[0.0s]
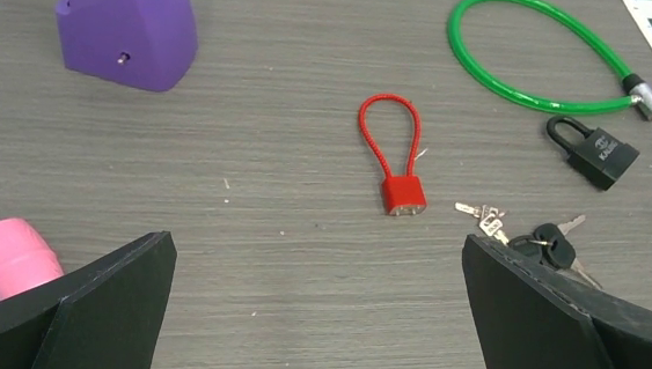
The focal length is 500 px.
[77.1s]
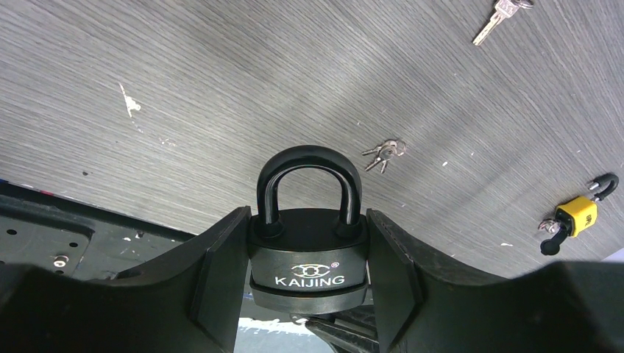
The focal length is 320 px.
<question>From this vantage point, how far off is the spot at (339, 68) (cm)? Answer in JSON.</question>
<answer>{"estimate_cm": 23}</answer>
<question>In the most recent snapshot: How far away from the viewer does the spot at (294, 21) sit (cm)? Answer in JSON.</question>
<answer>{"estimate_cm": 20}</answer>
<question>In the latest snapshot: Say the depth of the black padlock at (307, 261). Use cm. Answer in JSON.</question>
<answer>{"estimate_cm": 13}</answer>
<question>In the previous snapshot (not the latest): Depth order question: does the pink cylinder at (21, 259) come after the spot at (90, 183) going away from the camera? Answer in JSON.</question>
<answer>{"estimate": false}</answer>
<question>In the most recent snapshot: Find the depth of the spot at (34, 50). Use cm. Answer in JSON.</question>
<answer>{"estimate_cm": 18}</answer>
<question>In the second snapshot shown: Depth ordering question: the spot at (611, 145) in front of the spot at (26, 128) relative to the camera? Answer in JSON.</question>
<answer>{"estimate": false}</answer>
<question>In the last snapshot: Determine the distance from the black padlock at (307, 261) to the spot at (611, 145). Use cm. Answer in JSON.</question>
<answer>{"estimate_cm": 43}</answer>
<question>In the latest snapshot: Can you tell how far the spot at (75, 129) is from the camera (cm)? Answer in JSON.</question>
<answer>{"estimate_cm": 21}</answer>
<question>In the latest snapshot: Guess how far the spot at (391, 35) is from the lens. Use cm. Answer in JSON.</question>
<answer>{"estimate_cm": 22}</answer>
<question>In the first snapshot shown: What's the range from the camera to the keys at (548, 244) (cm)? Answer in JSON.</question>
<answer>{"estimate_cm": 44}</answer>
